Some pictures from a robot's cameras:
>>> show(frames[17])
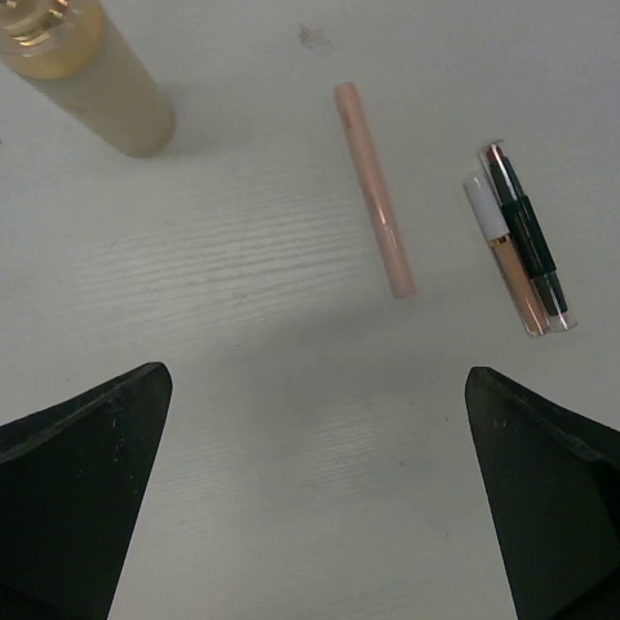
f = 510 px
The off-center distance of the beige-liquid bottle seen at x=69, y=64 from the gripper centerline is 9cm left.
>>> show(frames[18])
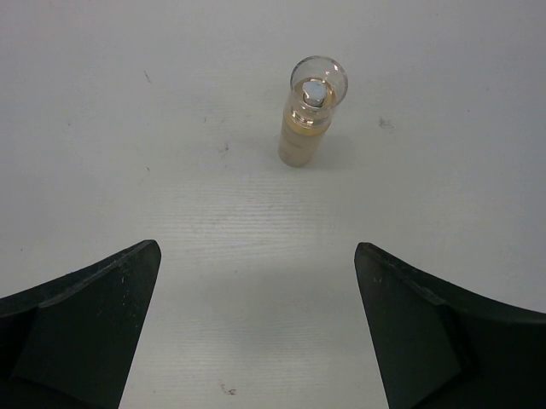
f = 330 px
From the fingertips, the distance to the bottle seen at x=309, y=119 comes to 15cm.
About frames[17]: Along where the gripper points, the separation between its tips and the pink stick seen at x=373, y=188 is 17cm.
